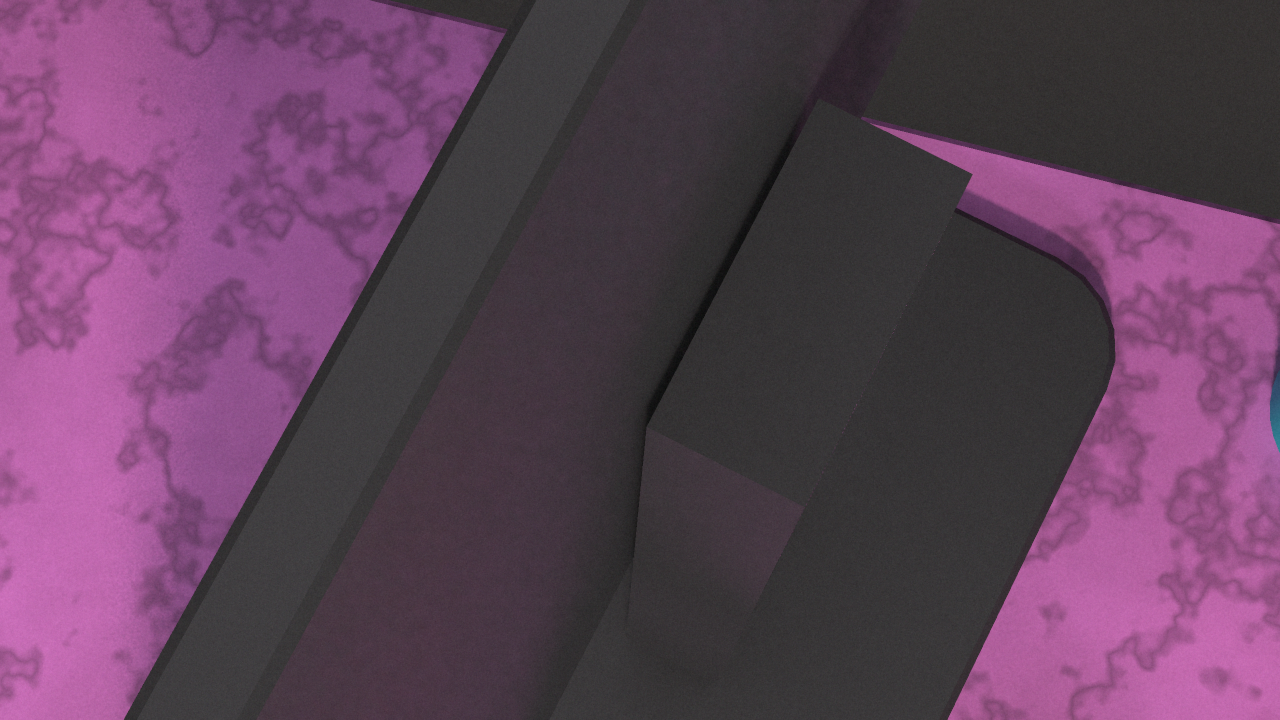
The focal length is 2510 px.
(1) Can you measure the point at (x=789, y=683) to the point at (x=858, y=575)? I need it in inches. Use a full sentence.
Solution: Going straight from the point at (x=789, y=683) to the point at (x=858, y=575) covers 1.3in.
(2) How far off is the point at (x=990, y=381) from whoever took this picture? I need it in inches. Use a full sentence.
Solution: The estimated depth of the point at (x=990, y=381) from the camera is 25.0in.
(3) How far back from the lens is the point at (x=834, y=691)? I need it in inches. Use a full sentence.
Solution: Relative to the camera, the point at (x=834, y=691) sits at a depth of 24.3in.
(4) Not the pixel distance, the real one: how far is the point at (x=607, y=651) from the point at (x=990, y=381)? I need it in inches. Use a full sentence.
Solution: The 3D distance between the point at (x=607, y=651) and the point at (x=990, y=381) comes to 4.7in.
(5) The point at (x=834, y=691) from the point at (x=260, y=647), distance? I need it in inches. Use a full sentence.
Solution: The segment joining the point at (x=834, y=691) and the point at (x=260, y=647) has a length of 18.0in.
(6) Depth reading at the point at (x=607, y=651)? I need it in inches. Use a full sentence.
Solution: The photo places the point at (x=607, y=651) at a depth of 24.3in.
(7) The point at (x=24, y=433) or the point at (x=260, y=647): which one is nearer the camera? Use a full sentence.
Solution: Of the point at (x=24, y=433) and the point at (x=260, y=647), the camera is closer to the point at (x=260, y=647).
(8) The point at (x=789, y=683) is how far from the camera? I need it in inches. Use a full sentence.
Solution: The photo places the point at (x=789, y=683) at a depth of 24.3in.
